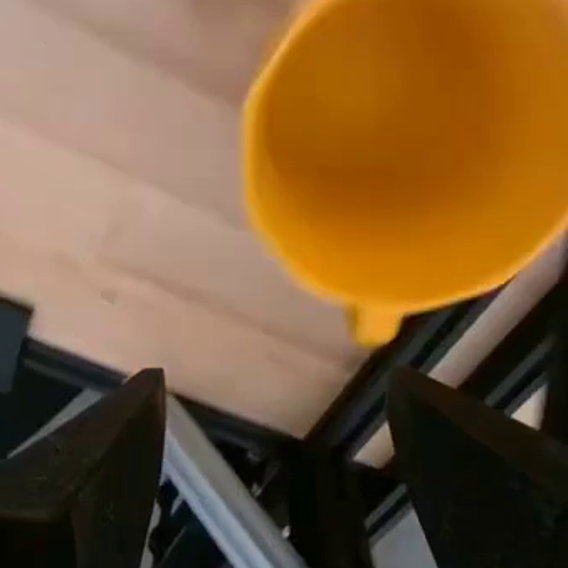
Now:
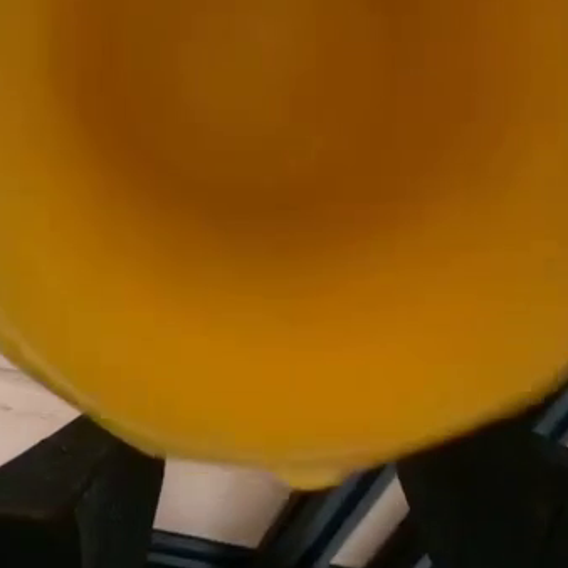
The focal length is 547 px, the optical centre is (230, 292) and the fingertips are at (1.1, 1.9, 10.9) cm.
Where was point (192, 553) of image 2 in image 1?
[247, 434]
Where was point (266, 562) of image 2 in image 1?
[310, 447]
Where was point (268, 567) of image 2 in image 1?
[310, 449]
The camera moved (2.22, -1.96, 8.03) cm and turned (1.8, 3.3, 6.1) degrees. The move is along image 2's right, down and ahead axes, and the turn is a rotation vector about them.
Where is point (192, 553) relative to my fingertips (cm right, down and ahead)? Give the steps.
In image 1: (247, 434)
Lens distortion: small
With the camera's turn undone = (247, 434) rotated by (-1.8, -3.3, -6.1) degrees = (232, 451)
Disparity in y = 451 - 553 = -102 px
Pixels from centre = 451 - 292 = 159 px
Depth = (focal length * move down - pixels from centre * move ahead) / disparity = (547 * (-1.96) - 159 * 8.03) / (-102) = (-1072.12 - 1276.77) / (-102) = -2348.89 / (-102) = 23.0 cm
Right of the camera = (x - centre x) * depth / focal length = (192 - 230) * 23.0 / 547 = -1.6 cm
Down from the camera = (y - centre y) * depth / focal length = (553 - 292) * 23.0 / 547 = 11.0 cm
Offset = (right, down, depth) - fingertips = (-1.6, 11.0, 23.0) - (1.1, 1.9, 10.9) = (-2.7, 9.1, 12.1) cm
Is that point where the fingertips would close? no
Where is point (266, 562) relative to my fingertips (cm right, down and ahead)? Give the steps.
In image 1: (310, 447)
Lens distortion: small
With the camera's turn undone = (310, 447) rotated by (-1.8, -3.3, -6.1) degrees = (296, 457)
Disparity in y = 457 - 562 = -105 px
Pixels from centre = 457 - 292 = 165 px
Depth = (focal length * move down - pixels from centre * move ahead) / disparity = (547 * (-1.96) - 165 * 8.03) / (-105) = (-1072.12 - 1324.95) / (-105) = -2397.07 / (-105) = 22.8 cm
Right of the camera = (x - centre x) * depth / focal length = (266 - 230) * 22.8 / 547 = 1.5 cm
Down from the camera = (y - centre y) * depth / focal length = (562 - 292) * 22.8 / 547 = 11.3 cm
Offset = (right, down, depth) - fingertips = (1.5, 11.3, 22.8) - (1.1, 1.9, 10.9) = (0.4, 9.4, 11.9) cm
Is that point where the fingertips would close? no
